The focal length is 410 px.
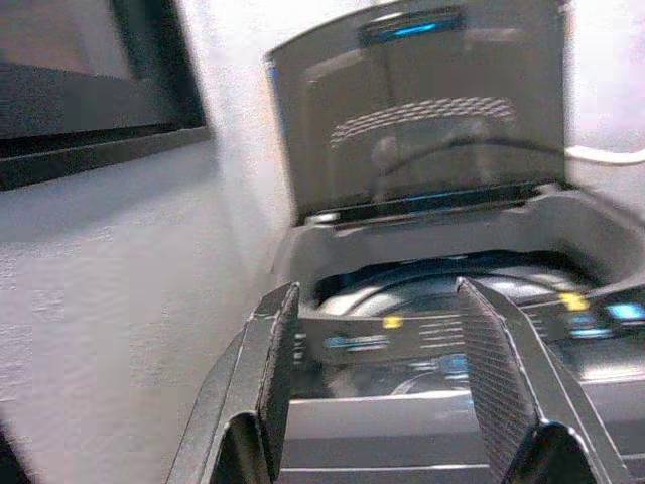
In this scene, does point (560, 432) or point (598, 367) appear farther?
point (598, 367)

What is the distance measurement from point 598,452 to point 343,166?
63.7 centimetres

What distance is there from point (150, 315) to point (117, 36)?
0.447 metres

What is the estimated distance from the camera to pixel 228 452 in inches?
2.54

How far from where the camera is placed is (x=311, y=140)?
26.34 inches

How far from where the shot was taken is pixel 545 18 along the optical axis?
560 millimetres

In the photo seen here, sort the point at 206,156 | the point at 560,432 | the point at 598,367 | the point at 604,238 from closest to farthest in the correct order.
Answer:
the point at 560,432, the point at 598,367, the point at 604,238, the point at 206,156

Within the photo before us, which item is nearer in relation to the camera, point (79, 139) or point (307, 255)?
point (79, 139)

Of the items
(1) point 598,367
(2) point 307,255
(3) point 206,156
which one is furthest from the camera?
(3) point 206,156

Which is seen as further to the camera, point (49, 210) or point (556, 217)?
point (556, 217)

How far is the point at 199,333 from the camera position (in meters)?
0.663

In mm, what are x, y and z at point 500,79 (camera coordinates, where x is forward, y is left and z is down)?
(599, -256, -237)

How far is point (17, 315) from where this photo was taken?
1.145 feet

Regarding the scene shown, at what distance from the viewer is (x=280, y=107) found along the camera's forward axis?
0.657 m

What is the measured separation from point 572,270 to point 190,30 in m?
0.766

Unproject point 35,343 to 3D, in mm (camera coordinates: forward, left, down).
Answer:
(363, 258, 91)

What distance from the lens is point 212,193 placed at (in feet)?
2.607

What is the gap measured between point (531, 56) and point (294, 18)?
15.72 inches

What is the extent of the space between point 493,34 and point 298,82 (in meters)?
0.289

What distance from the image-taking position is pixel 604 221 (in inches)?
21.04

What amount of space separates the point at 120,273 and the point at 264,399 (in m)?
0.488

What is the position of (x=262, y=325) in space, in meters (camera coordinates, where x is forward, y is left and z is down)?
(0.085, 0.013, 0.017)

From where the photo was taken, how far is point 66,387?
15.30 inches
